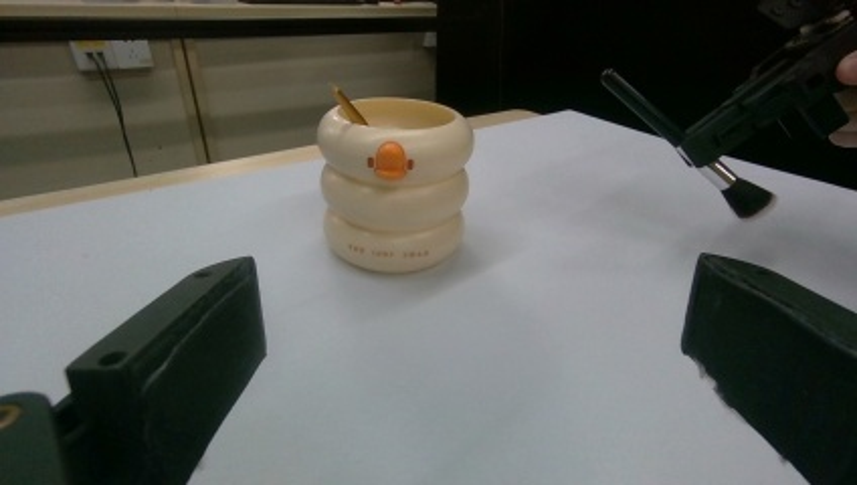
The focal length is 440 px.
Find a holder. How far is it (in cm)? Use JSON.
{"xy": [395, 184], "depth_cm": 26.1}
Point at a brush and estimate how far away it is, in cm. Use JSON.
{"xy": [647, 112], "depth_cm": 30.8}
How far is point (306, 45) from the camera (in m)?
1.467
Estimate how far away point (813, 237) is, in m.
0.378
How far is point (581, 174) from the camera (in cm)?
47.5
